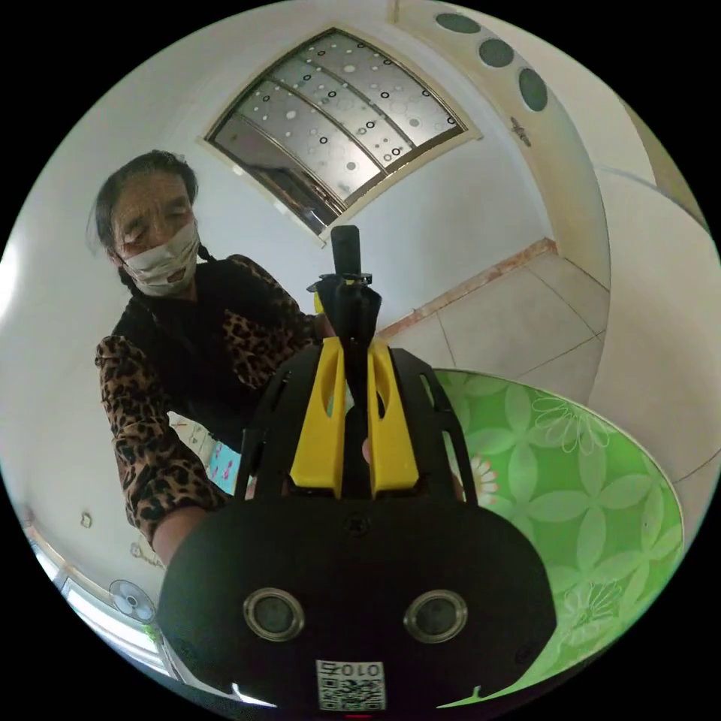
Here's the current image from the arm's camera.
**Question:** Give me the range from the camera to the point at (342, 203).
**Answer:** Approx. 142.8 cm

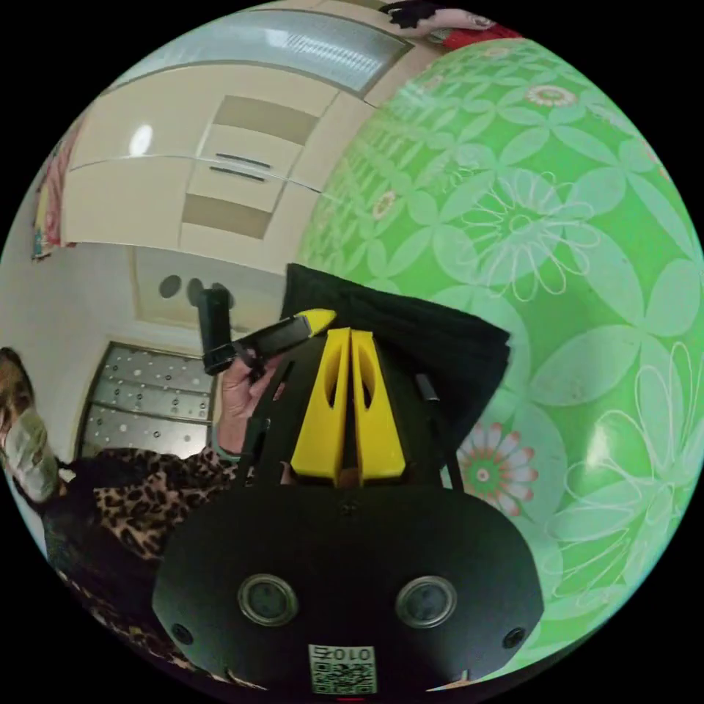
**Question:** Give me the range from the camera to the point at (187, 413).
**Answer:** Approx. 155.6 cm

